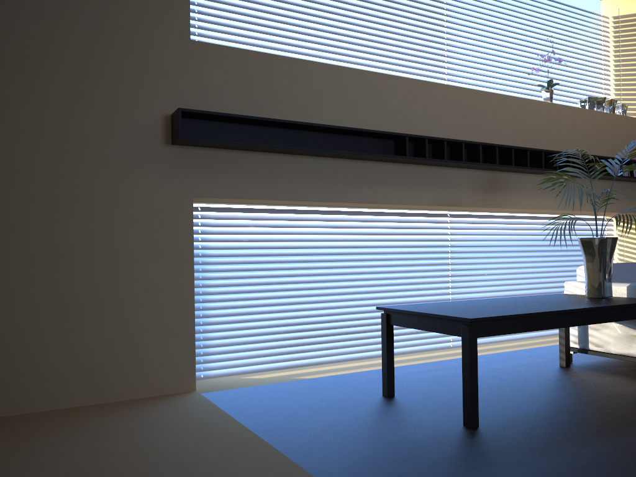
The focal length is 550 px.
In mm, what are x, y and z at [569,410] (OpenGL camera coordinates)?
(1514, -947, -3318)

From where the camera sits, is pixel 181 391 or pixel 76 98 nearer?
pixel 76 98

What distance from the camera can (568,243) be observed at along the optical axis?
6480 mm

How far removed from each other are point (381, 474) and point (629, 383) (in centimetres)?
251

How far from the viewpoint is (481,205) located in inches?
210

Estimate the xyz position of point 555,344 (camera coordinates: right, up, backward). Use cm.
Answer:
(246, -94, -569)

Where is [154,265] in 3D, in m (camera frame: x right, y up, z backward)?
(-1.14, -0.09, -3.84)

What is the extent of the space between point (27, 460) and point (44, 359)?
986 millimetres

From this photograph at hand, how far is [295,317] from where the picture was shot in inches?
186

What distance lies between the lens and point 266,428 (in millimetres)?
3070

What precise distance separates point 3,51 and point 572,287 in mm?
4561

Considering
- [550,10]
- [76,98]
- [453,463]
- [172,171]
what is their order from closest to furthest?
[453,463] → [76,98] → [172,171] → [550,10]

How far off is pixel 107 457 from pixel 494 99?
464cm

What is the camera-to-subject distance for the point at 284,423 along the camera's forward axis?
10.4 ft

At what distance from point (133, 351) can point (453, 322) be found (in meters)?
2.14

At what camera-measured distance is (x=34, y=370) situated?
348cm

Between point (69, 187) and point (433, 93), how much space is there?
127 inches

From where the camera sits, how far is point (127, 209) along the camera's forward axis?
376cm

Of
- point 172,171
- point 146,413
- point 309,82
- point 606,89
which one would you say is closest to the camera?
point 146,413

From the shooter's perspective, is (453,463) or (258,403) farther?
(258,403)

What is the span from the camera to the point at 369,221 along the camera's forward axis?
5115 millimetres

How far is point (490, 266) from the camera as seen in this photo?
5873 millimetres

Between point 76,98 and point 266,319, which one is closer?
point 76,98
